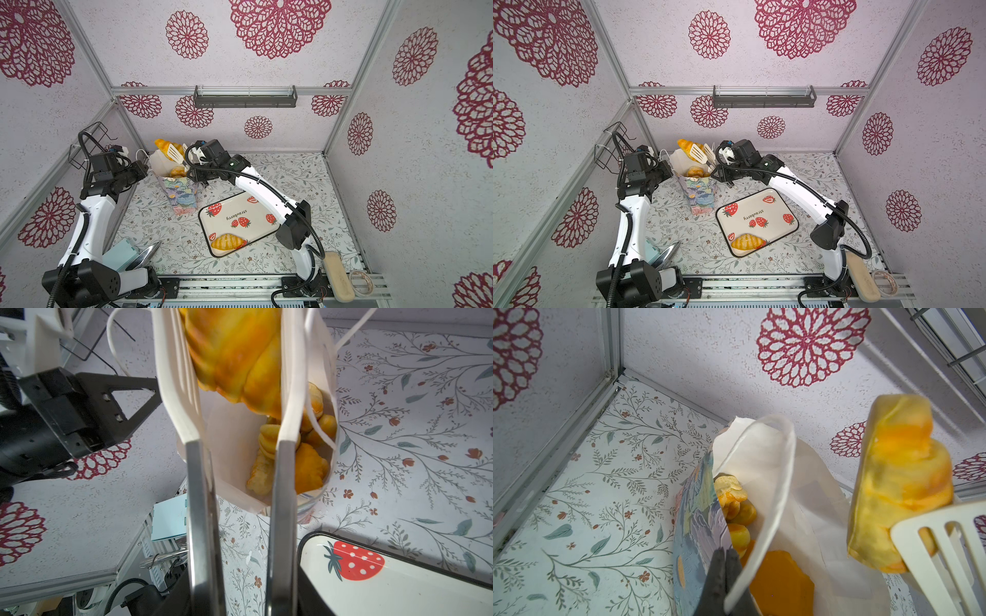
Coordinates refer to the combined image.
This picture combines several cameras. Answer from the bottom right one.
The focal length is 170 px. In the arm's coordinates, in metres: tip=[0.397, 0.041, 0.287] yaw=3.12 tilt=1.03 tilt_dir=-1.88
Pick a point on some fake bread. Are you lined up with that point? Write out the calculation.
Fake bread: at (898, 482)
Where the gripper would land if it went straight down: (657, 561)
Error right in the picture: about 0.090 m
Error up in the picture: about 0.038 m
Picture right, in the arm's axes = (cos(yaw), sin(yaw)) = (cos(3.12), sin(3.12)) = (-1.000, 0.022)
Picture up, in the arm's axes = (-sin(yaw), cos(yaw)) = (-0.022, -1.000)
Move = error right * picture right + error up * picture up = 0.090 * (-1.000, 0.022) + 0.038 * (-0.022, -1.000) = (-0.091, -0.036) m
Target = tip + move = (0.397, 0.041) + (-0.091, -0.036) = (0.306, 0.005) m
Length of the move = sqrt((-0.091)^2 + (-0.036)^2) = 0.098 m
Lined up (within 0.02 m)? 0.098 >= 0.02, so no
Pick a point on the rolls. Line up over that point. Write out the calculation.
Rolls: at (733, 499)
Where the gripper would land if it went straight down: (657, 561)
Error right in the picture: about 0.085 m
Error up in the picture: about 0.081 m
Picture right, in the arm's axes = (cos(yaw), sin(yaw)) = (cos(3.12), sin(3.12)) = (-1.000, 0.022)
Picture up, in the arm's axes = (-sin(yaw), cos(yaw)) = (-0.022, -1.000)
Move = error right * picture right + error up * picture up = 0.085 * (-1.000, 0.022) + 0.081 * (-0.022, -1.000) = (-0.087, -0.079) m
Target = tip + move = (0.397, 0.041) + (-0.087, -0.079) = (0.310, -0.038) m
Length of the move = sqrt((-0.087)^2 + (-0.079)^2) = 0.118 m
Already lined up (within 0.02 m)? 0.118 >= 0.02, so no
